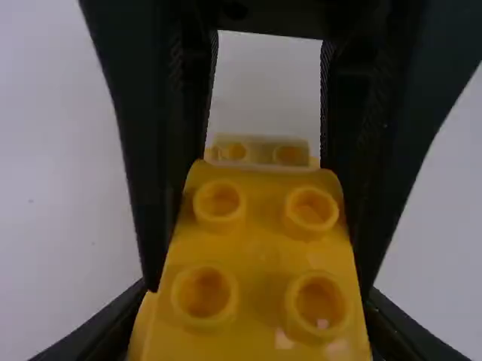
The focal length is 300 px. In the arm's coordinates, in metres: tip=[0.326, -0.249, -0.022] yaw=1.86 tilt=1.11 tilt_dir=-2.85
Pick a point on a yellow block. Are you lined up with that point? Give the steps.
Yellow block: pixel (258, 285)
Spot straight below the gripper: (248, 289)
Offset right in the picture: about 0.002 m
Offset up in the picture: about -0.013 m
Picture right, in the arm's axes = (cos(yaw), sin(yaw)) = (cos(1.86), sin(1.86)) = (-0.285, 0.958)
Picture up, in the arm's axes = (-sin(yaw), cos(yaw)) = (-0.958, -0.285)
Move = offset right * picture right + offset up * picture up = 0.002 * (-0.285, 0.958) + (-0.013) * (-0.958, -0.285) = (0.012, 0.006) m
New position = tip + move = (0.326, -0.249) + (0.012, 0.006) = (0.338, -0.243) m
Distance to move = sqrt(0.012^2 + 0.006^2) = 0.013 m
Lined up (within 0.02 m)? 0.013 < 0.02, so yes
